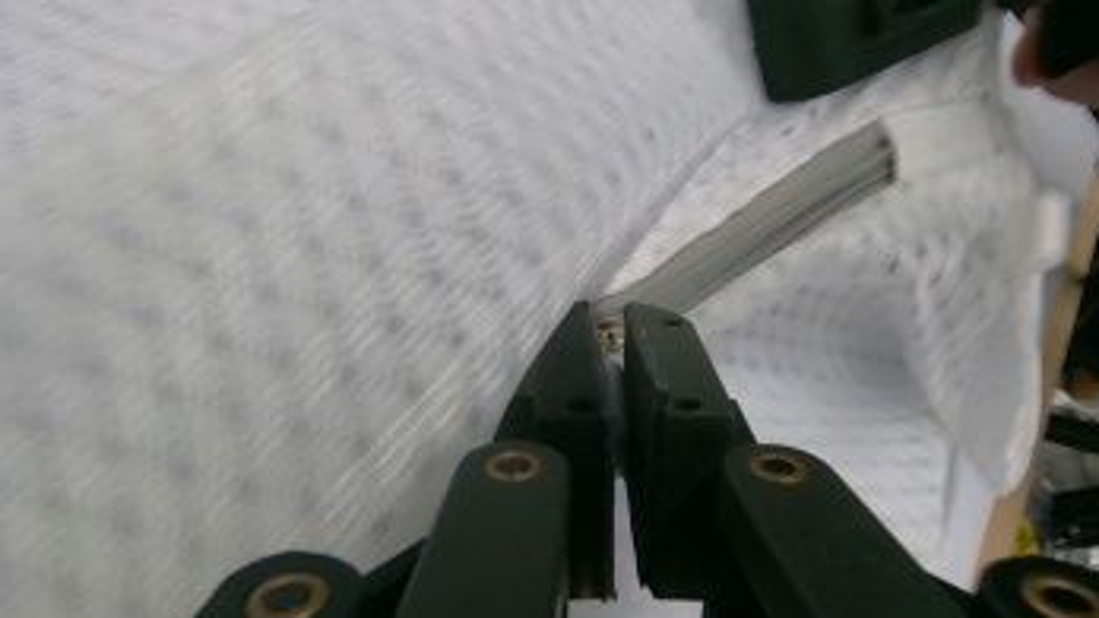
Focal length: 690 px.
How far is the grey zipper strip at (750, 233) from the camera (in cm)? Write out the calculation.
Physical size ≈ 1.2 cm
Opposite edges: (736, 210), (766, 259)
Apparent size = √((766 − 736)² + (259 − 210)²) = 57 px
Depth = focal length × physical size ÷ apparent size = 690 × 1.2 ÷ 57 = 14.5 cm
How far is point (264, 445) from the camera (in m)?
0.100
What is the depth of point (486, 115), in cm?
13.4
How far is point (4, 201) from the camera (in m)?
0.094
